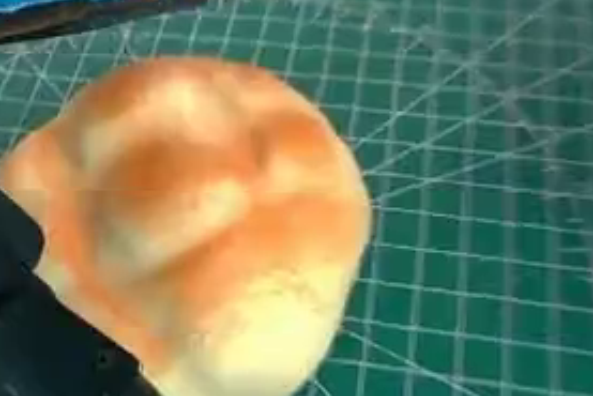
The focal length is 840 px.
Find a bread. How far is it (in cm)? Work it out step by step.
Position in the image: (198, 202)
Opposite edges: (79, 94), (331, 346)
Size in the image = sqrt((331 - 79)^2 + (346 - 94)^2) = 356 px
True size: about 6.2 cm
Distance = focal length * true size / size in the image = 840 * 6.2 / 356 = 14.6 cm
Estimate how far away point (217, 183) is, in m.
0.138
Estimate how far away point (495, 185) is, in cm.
19.5
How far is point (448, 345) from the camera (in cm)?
17.2
